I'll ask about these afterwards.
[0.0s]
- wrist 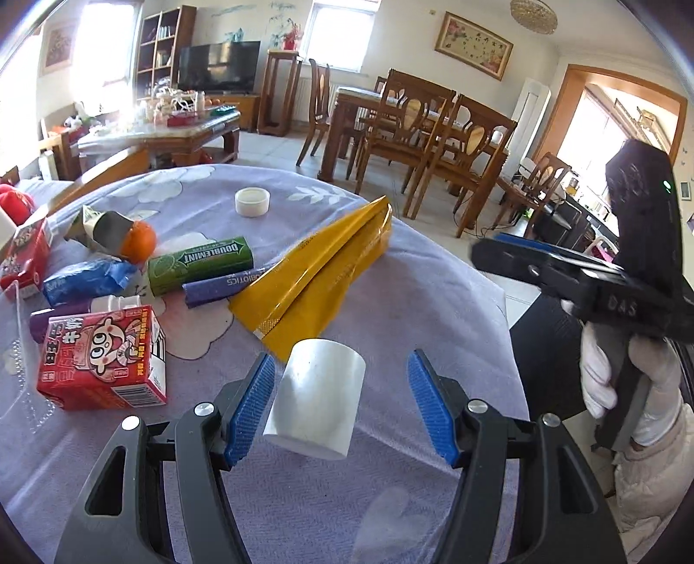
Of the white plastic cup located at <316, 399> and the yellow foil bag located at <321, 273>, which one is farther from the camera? the yellow foil bag
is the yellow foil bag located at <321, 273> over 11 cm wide no
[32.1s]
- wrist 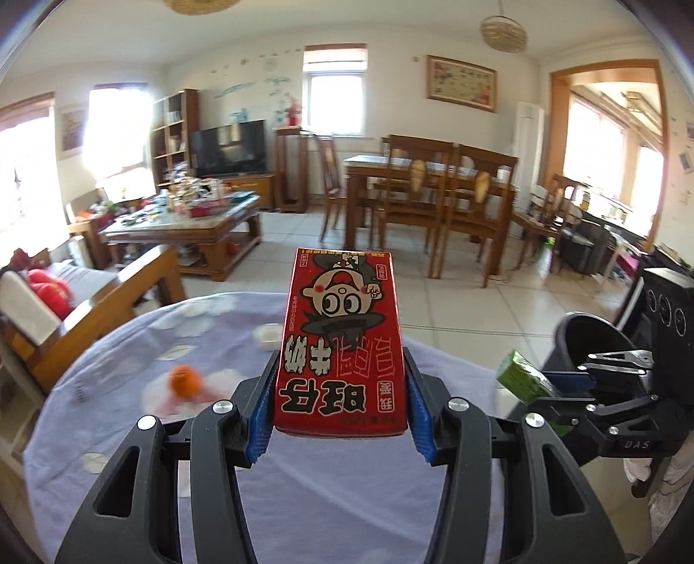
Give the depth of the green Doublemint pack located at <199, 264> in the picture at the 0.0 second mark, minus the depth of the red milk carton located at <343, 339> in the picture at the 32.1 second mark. 6.4 cm
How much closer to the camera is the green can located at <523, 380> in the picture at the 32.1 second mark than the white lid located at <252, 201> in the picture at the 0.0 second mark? 8.9 cm
